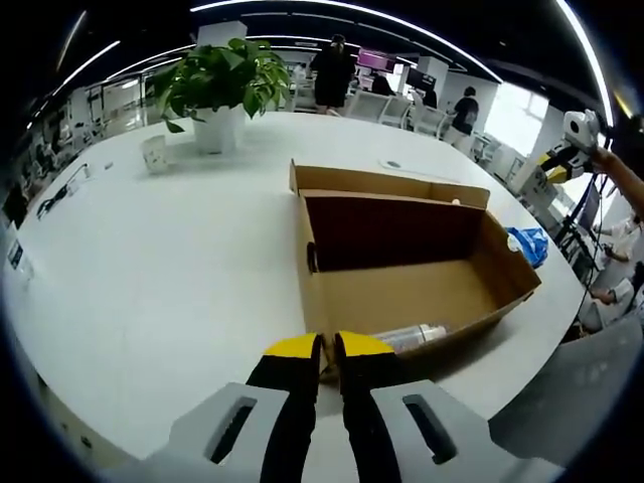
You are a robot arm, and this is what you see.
Of the two, the spot at x=150, y=259 and the spot at x=366, y=358, the farther is the spot at x=150, y=259.
The 3D distance between the spot at x=366, y=358 and the spot at x=150, y=259 comes to twenty-nine centimetres.
Comparing how far the spot at x=378, y=61 and the spot at x=207, y=289 are from the camera, the farther is the spot at x=378, y=61.
Of the spot at x=399, y=286 and the spot at x=211, y=370, the one in front from the camera's view is the spot at x=211, y=370.
